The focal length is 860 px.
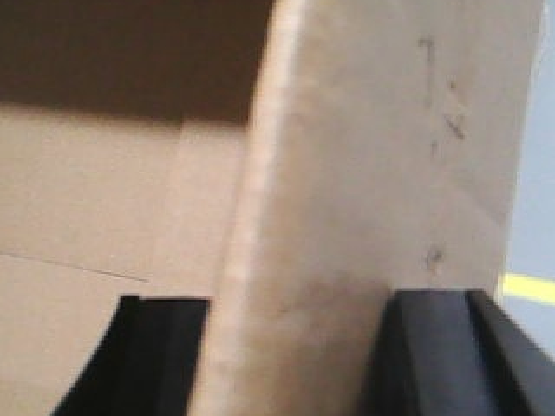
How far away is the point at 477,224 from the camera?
0.18 m

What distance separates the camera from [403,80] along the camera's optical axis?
0.12m

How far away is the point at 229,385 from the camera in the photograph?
0.276ft

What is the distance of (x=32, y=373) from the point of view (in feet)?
1.19

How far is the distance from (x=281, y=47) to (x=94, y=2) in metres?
0.31

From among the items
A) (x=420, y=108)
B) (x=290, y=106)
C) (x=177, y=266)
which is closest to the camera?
(x=290, y=106)

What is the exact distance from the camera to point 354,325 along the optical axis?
0.10m

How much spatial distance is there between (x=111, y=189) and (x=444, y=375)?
28.4 cm

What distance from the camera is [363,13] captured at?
100 mm

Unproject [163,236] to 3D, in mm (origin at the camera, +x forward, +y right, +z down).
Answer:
(353, -45, 11)

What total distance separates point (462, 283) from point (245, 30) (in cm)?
21.0

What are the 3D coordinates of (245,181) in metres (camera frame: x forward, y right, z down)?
(0.089, -0.003, -0.003)

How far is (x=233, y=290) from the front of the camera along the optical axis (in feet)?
0.28

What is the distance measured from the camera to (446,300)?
0.11 m

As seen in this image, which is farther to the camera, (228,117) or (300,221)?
(228,117)

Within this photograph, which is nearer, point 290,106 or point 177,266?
point 290,106

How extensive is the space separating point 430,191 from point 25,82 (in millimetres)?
289

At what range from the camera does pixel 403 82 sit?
0.12 m

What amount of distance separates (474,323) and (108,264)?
0.27 meters

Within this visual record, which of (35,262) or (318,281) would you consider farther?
(35,262)

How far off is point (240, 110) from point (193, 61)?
3.2cm

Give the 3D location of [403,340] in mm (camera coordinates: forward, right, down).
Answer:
(102, 14, 15)

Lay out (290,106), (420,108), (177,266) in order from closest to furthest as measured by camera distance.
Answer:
(290,106) → (420,108) → (177,266)
